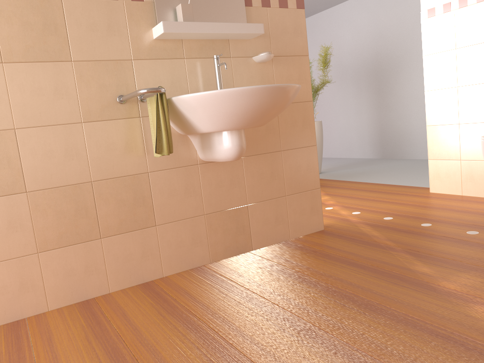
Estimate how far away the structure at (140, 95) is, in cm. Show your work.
Opposite edges: (117, 101), (165, 90)
True size ≈ 21.6 cm
Apparent size = √((165 − 117)² + (101 − 90)²) = 49 px
Focal length ≈ 420 px
Depth = focal length × true size ÷ apparent size = 420 × 21.6 ÷ 49 = 185.1 cm
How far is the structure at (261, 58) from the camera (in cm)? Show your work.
Opposite edges: (253, 59), (273, 55)
True size ≈ 11.4 cm
Apparent size = √((273 − 253)² + (59 − 55)²) = 20 px
Depth = focal length × true size ÷ apparent size = 420 × 11.4 ÷ 20 = 239.4 cm
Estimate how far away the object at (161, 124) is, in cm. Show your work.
Opposite edges: (155, 93), (164, 155)
True size ≈ 27.8 cm
Apparent size = √((164 − 155)² + (155 − 93)²) = 63 px
Depth = focal length × true size ÷ apparent size = 420 × 27.8 ÷ 63 = 185.3 cm
